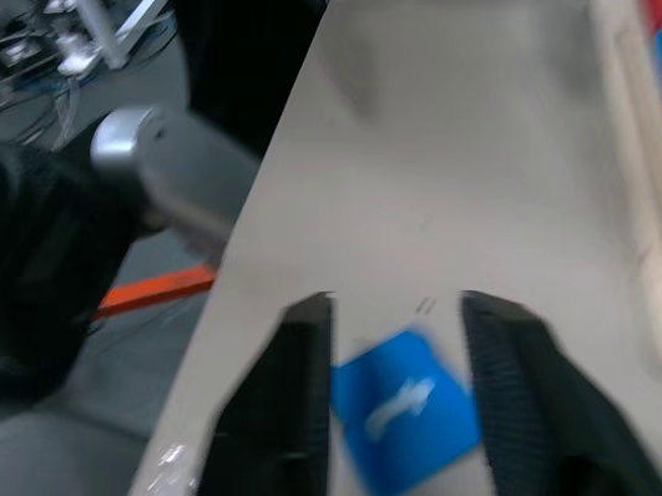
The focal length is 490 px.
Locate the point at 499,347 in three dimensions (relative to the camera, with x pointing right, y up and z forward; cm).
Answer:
(2.7, -1.6, 7.7)

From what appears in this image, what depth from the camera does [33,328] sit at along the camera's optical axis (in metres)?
0.262

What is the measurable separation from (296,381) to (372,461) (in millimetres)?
45

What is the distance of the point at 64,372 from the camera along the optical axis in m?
0.288

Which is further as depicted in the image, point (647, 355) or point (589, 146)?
point (589, 146)

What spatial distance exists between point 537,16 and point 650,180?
0.091 m

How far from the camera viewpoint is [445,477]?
4.16 inches

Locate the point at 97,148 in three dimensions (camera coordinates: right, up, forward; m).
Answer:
(-0.156, 0.066, 0.334)

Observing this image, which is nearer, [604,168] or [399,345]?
[399,345]

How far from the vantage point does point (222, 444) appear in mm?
63

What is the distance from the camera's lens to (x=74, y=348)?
0.951 ft

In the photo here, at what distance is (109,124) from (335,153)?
23.6 cm

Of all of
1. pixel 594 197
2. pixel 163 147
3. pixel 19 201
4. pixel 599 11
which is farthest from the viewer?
pixel 163 147

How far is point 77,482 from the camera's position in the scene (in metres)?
0.237

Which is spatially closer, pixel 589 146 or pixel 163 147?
pixel 589 146

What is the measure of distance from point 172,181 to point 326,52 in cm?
17.2

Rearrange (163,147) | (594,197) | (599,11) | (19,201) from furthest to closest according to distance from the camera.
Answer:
(163,147)
(19,201)
(599,11)
(594,197)

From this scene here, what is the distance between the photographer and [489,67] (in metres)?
0.184

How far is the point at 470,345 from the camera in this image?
0.092m

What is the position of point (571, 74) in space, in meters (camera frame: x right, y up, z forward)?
(0.088, 0.064, 0.176)

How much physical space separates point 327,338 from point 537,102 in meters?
0.132

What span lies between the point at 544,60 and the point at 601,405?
15.6 cm

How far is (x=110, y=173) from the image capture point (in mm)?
327
